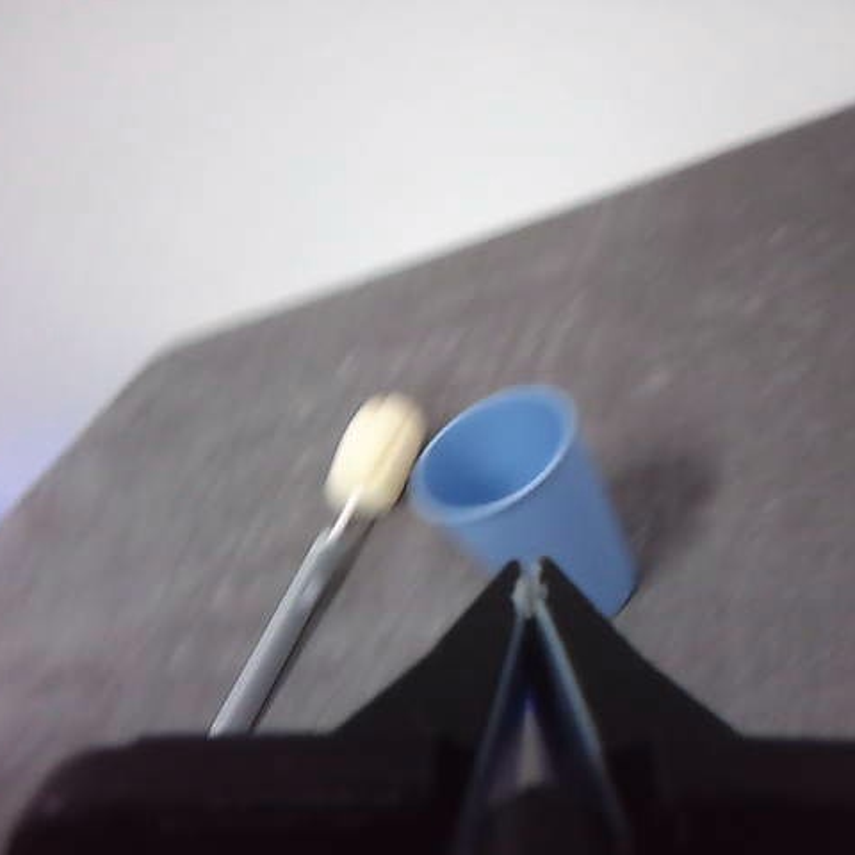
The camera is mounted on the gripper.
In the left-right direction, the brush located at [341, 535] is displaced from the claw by 13 cm left.
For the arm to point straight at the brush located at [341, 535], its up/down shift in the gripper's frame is 19 cm down.
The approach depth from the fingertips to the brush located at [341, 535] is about 36 cm.
